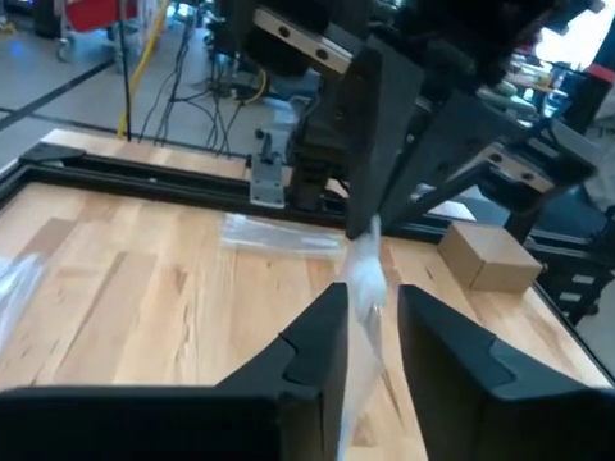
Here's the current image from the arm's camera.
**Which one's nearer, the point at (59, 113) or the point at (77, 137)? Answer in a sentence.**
The point at (77, 137) is closer to the camera.

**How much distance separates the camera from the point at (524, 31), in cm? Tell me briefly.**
Roughly 17.3 centimeters from the viewpoint.

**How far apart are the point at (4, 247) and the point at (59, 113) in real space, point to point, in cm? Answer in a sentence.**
I get 264.8 centimeters.

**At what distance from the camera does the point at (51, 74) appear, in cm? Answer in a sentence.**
I'd say 324.2 centimeters.

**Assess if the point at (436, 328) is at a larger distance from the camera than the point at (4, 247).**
no

